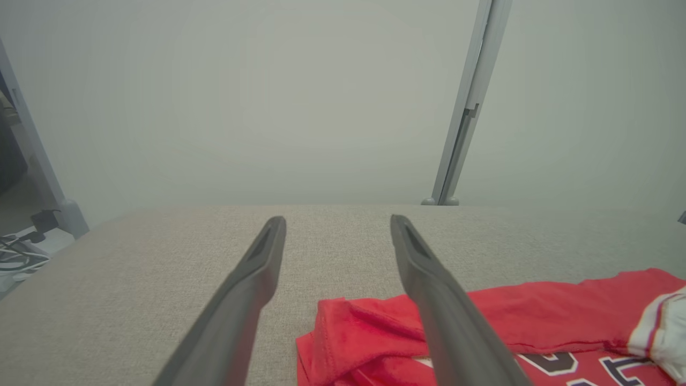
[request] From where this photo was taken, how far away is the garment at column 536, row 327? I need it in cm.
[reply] roughly 21.0 cm
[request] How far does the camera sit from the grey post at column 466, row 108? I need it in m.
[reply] roughly 0.656 m
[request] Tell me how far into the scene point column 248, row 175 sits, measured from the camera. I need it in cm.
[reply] roughly 66.7 cm
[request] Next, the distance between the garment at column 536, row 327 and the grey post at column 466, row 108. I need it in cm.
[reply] roughly 58.4 cm
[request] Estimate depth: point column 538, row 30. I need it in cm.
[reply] roughly 57.7 cm
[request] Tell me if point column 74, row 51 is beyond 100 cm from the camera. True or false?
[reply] false
